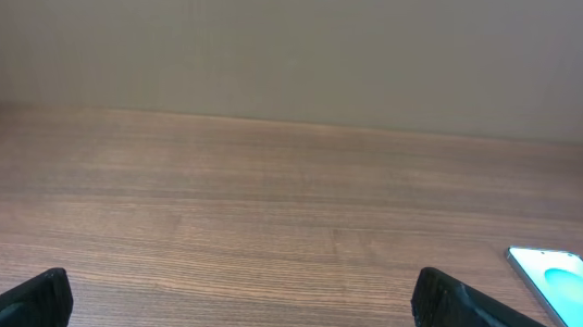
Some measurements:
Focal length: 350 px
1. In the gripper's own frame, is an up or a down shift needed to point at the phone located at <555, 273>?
down
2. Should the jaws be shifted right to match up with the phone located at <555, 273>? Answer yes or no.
Yes
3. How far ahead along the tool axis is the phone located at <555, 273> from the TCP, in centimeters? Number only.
18.2
